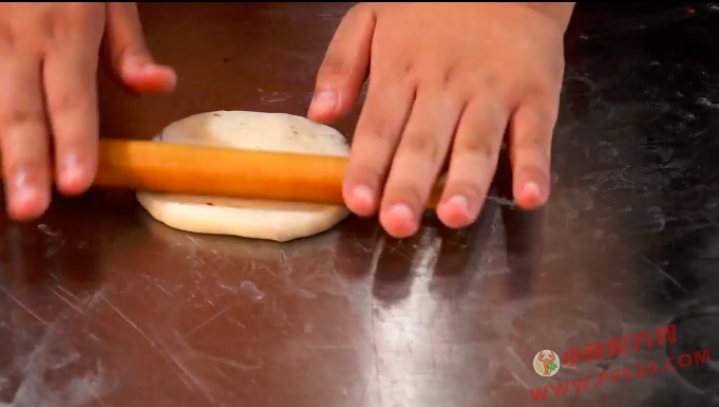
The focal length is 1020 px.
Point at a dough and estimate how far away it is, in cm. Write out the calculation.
Position in the image: (239, 208)
Edges: (137, 193), (348, 153)
Span in pixels = sqrt((348 - 137)^2 + (193 - 153)^2) = 215 px
True span: about 11.5 cm
Distance from the camera = focal length * true span / span in pixels = 1020 * 11.5 / 215 = 54.6 cm
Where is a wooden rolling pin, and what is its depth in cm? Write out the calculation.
Position in the image: (224, 171)
Edges: (100, 162), (439, 190)
Span in pixels = sqrt((439 - 100)^2 + (190 - 162)^2) = 340 px
True span: about 17.7 cm
Distance from the camera = focal length * true span / span in pixels = 1020 * 17.7 / 340 = 53.1 cm
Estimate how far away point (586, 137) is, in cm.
62.7
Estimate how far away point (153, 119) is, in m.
0.63
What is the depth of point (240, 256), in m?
0.54
